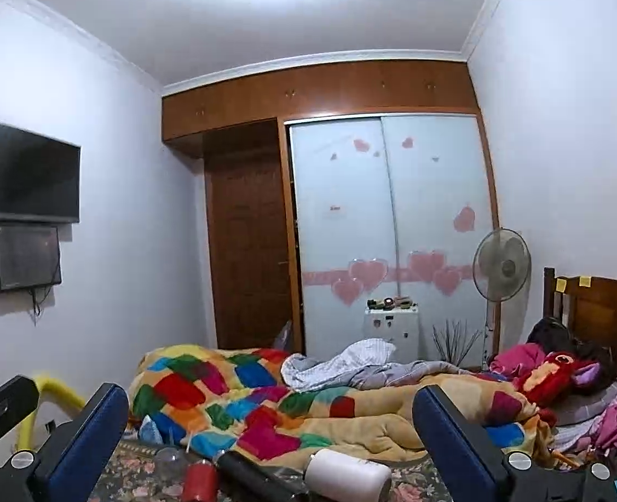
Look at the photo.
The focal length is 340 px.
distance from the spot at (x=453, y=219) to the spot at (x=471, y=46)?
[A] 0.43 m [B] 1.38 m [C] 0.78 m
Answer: B
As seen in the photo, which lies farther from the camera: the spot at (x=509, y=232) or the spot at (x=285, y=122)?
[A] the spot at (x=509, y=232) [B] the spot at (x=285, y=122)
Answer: B
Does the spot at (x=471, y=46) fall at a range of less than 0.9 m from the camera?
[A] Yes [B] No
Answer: B
